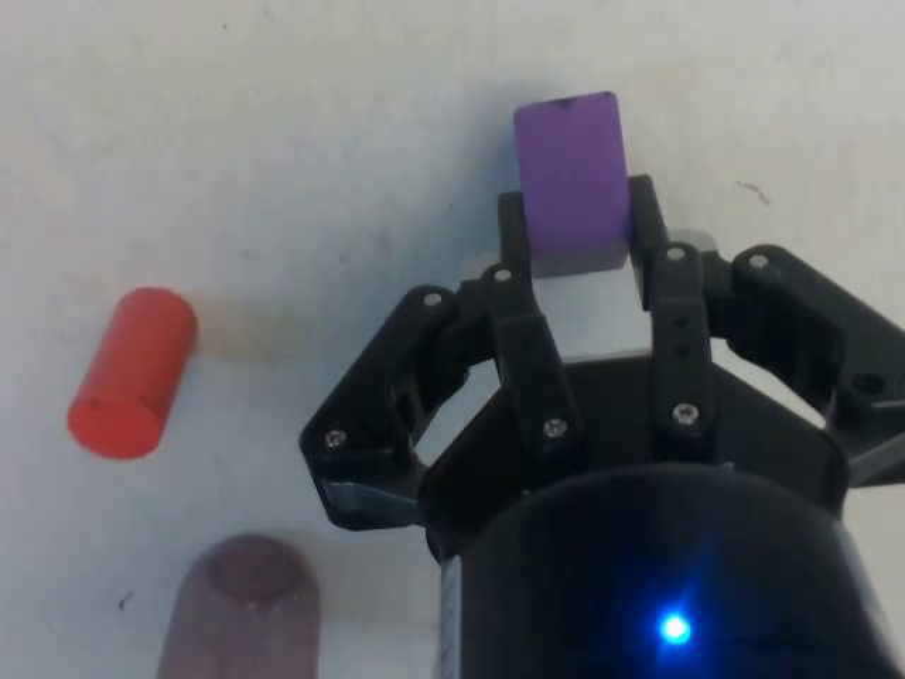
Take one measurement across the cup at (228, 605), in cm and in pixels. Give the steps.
Real size ≈ 6.5 cm
Edge pixels: (174, 605), (320, 605)
Apparent size = 320 − 174 = 146 px
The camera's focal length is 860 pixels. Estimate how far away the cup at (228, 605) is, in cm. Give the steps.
Depth = focal length × real size / apparent size = 860 × 6.5 / 146 = 38.3 cm
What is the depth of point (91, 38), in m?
0.270
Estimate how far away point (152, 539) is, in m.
0.404
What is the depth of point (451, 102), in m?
0.288
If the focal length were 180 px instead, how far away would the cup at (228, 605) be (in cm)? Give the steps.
Depth = focal length × real size / apparent size = 180 × 6.5 / 146 = 8.0 cm
